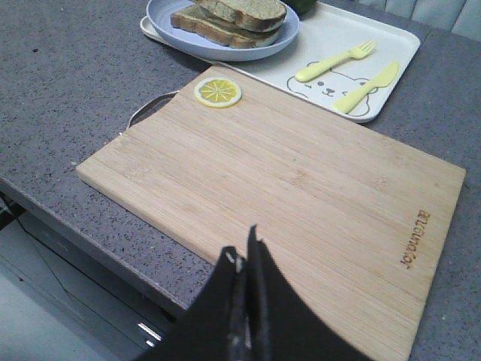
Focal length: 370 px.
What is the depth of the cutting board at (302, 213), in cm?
35.5
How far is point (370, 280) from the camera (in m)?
0.306
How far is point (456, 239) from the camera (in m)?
0.359
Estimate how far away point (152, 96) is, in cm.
47.2
